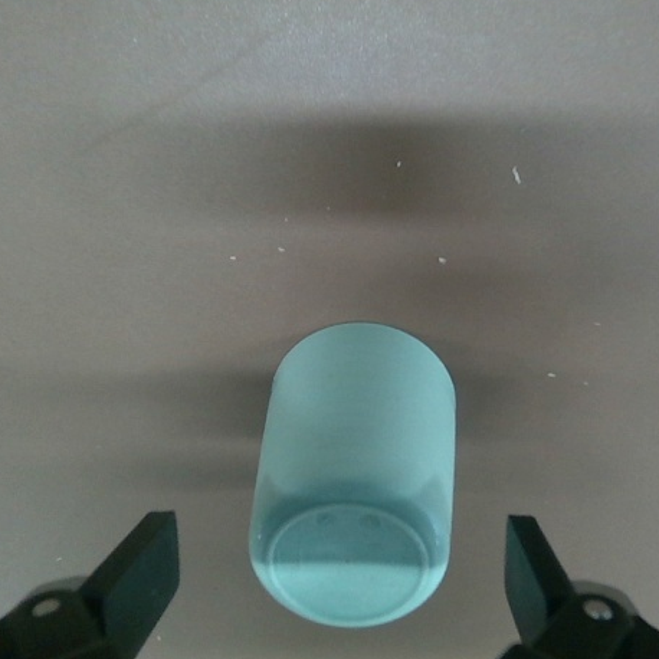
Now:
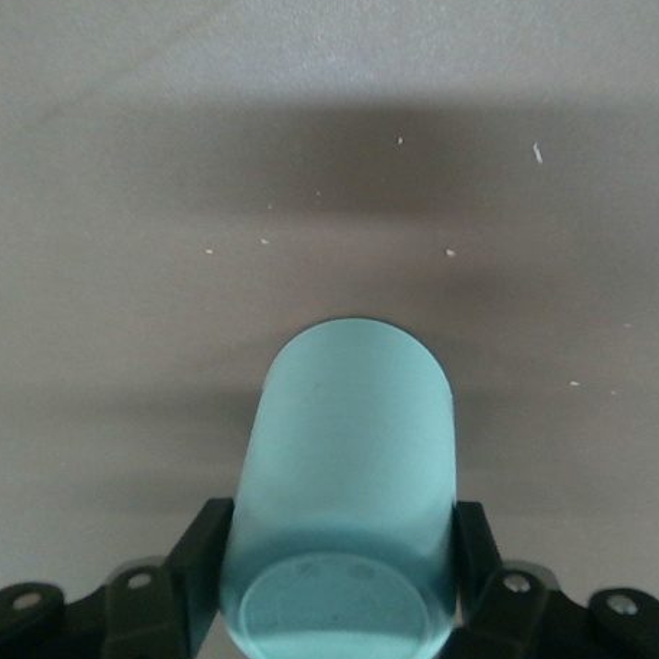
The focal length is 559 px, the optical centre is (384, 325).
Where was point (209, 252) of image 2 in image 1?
[233, 259]
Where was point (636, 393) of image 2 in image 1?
[608, 384]
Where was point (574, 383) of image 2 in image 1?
[551, 375]
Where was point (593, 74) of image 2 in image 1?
[563, 108]
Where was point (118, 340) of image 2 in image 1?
[151, 336]
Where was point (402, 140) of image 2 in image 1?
[400, 163]
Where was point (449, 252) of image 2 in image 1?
[441, 260]
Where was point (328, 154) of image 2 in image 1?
[337, 175]
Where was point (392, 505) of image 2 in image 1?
[391, 469]
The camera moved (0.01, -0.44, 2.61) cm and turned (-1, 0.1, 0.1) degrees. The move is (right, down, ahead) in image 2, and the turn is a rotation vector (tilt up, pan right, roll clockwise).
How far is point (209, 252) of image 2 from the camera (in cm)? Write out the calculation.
Same point in image 1: (233, 259)
Lens distortion: small
Without the rotation = (233, 259) rotated by (1, -0.1, -0.1) degrees = (231, 249)
Disparity in x = 231 − 209 = 22 px
Pixels from centre = 231 − 384 = -153 px
Depth = (focal length × move right − pixels from centre × move ahead) / disparity = (559 × 0.01 − (-153) × 2.61) / 22 = (5.59 − (-399.33)) / 22 = 404.92 / 22 = 18.4 cm
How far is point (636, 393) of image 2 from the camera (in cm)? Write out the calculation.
Same point in image 1: (608, 384)
Lens distortion: small
Without the rotation = (608, 384) rotated by (1, -0.1, -0.1) degrees = (607, 374)
Disparity in x = 607 − 636 = -29 px
Pixels from centre = 607 − 384 = 223 px
Depth = (focal length × move right − pixels from centre × move ahead) / disparity = (559 × 0.01 − 223 × 2.61) / (-29) = (5.59 − 582.03) / (-29) = -576.44 / (-29) = 19.9 cm
